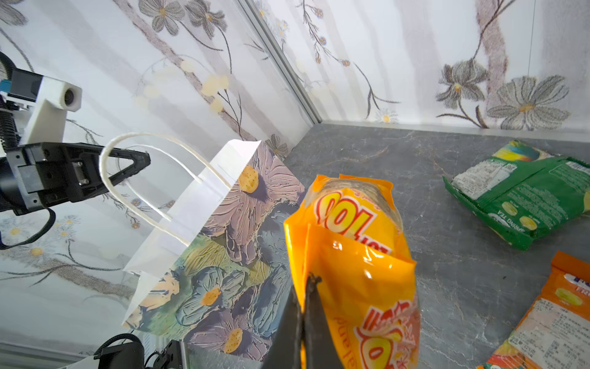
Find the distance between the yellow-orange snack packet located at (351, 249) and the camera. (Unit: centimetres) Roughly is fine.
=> 9
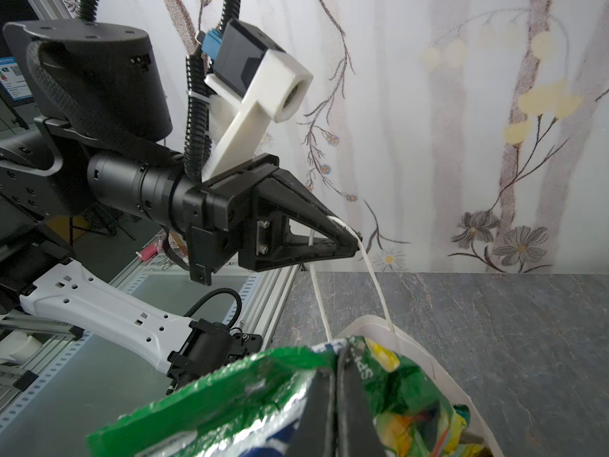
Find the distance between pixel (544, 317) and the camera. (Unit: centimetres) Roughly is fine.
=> 42
